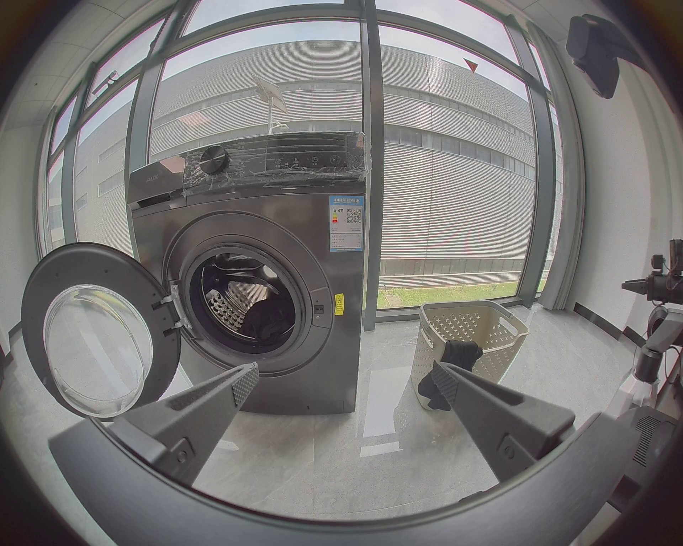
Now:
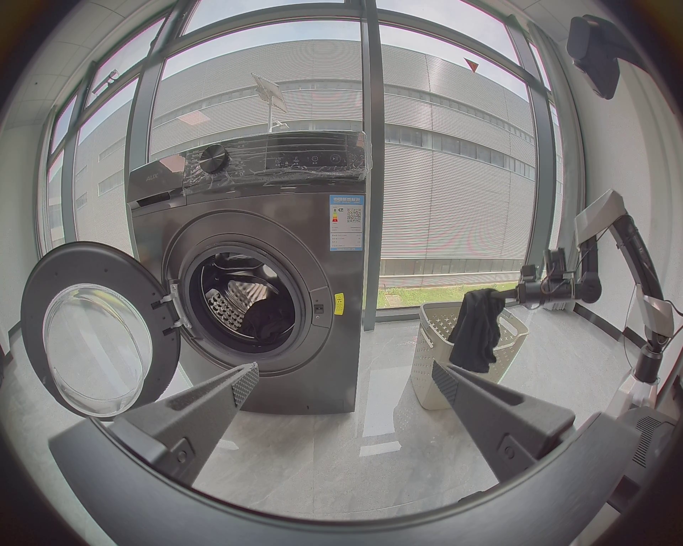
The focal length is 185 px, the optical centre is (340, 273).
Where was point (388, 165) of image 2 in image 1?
[387, 165]
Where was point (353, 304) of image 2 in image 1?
[353, 304]
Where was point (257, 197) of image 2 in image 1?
[257, 198]
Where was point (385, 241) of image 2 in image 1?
[385, 241]
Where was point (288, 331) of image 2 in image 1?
[288, 331]
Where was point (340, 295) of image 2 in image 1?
[341, 296]
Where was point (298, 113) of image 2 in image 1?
[298, 113]
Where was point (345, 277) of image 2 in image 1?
[345, 278]
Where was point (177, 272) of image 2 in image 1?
[178, 273]
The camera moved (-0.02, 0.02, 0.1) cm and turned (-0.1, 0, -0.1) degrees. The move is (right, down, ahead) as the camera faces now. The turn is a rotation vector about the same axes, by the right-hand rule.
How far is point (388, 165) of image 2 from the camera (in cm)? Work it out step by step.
Same point in image 1: (387, 165)
Lens distortion: too large to triangulate
Estimated depth ≈ 86.2 cm
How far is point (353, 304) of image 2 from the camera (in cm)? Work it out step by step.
Same point in image 1: (353, 304)
Lens distortion: small
With the camera's turn undone = (353, 304) rotated by (0.1, 0, 0.1) degrees = (353, 304)
Disparity in x = 353 - 353 = 0 px, too small to triangulate
Estimated depth ≈ 41.7 cm
